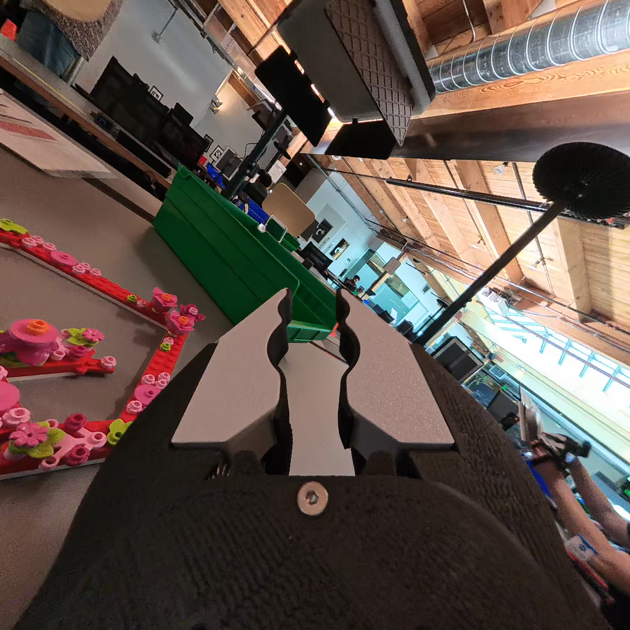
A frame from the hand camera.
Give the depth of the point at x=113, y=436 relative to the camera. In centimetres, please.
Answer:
Roughly 12.3 cm.
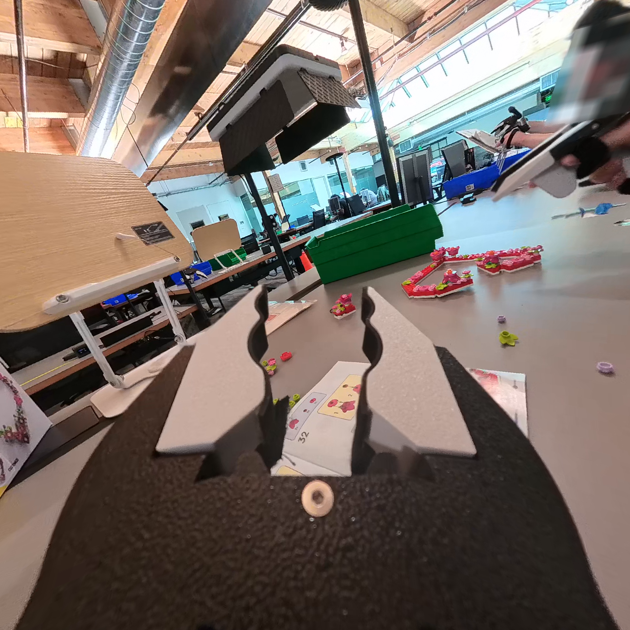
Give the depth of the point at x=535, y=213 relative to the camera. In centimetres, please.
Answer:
Roughly 70.6 cm.
